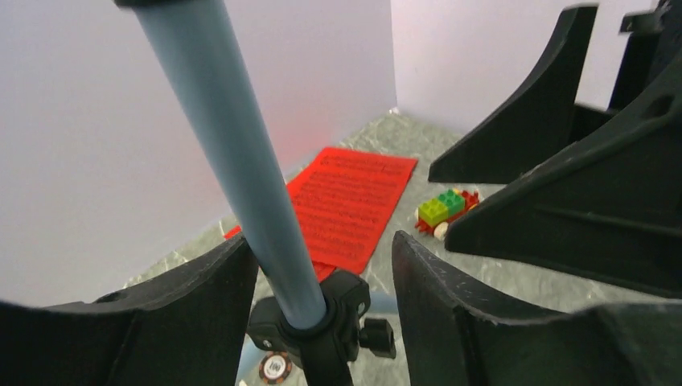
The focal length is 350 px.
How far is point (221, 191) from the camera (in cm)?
63.1
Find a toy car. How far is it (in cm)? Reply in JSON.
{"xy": [439, 211], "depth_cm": 51.3}
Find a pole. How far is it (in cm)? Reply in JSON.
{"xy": [186, 24], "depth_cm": 7.7}
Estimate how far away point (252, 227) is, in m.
0.111
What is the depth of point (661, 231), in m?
0.110
